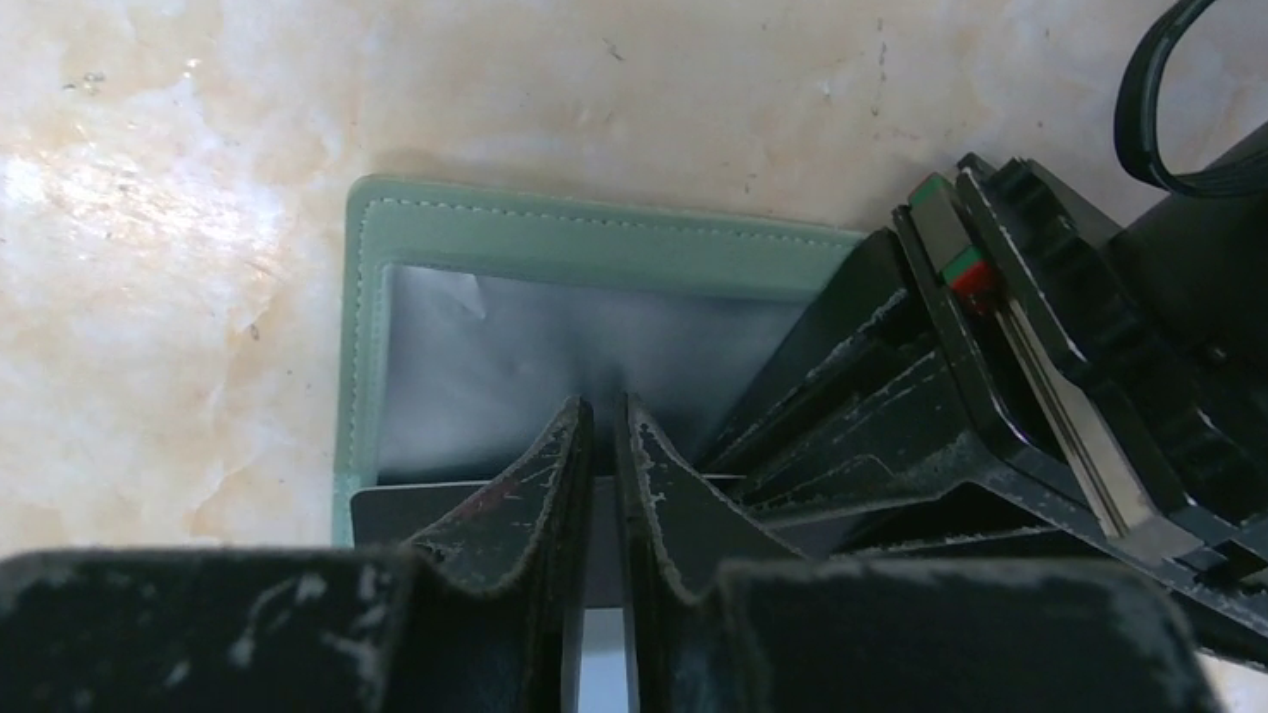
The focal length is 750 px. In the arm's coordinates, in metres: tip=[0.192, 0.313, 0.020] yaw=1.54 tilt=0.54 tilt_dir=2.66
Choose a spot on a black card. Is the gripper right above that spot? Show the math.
Black card: at (410, 507)
Where the gripper would land: (596, 393)
Gap right in the picture: about -0.038 m
Gap up in the picture: about -0.018 m
Picture right, in the arm's axes = (cos(yaw), sin(yaw)) = (cos(1.54), sin(1.54)) = (0.031, 1.000)
Picture up, in the arm's axes = (-sin(yaw), cos(yaw)) = (-1.000, 0.031)
Move = gap right * picture right + gap up * picture up = -0.038 * (0.031, 1.000) + (-0.018) * (-1.000, 0.031) = (0.017, -0.039) m
Target = tip + move = (0.192, 0.313) + (0.017, -0.039) = (0.209, 0.274) m
Length of the move = sqrt(0.017^2 + (-0.039)^2) = 0.043 m
Lined up (within 0.02 m)? 0.043 >= 0.02, so no
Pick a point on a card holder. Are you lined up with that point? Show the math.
Card holder: at (582, 240)
Where the gripper would land: (596, 393)
Gap right in the picture: about -0.003 m
Gap up in the picture: about 0.033 m
Picture right, in the arm's axes = (cos(yaw), sin(yaw)) = (cos(1.54), sin(1.54)) = (0.031, 1.000)
Picture up, in the arm's axes = (-sin(yaw), cos(yaw)) = (-1.000, 0.031)
Move = gap right * picture right + gap up * picture up = -0.003 * (0.031, 1.000) + 0.033 * (-1.000, 0.031) = (-0.033, -0.002) m
Target = tip + move = (0.192, 0.313) + (-0.033, -0.002) = (0.159, 0.311) m
Length of the move = sqrt((-0.033)^2 + (-0.002)^2) = 0.033 m
Lined up (within 0.02 m)? 0.033 >= 0.02, so no
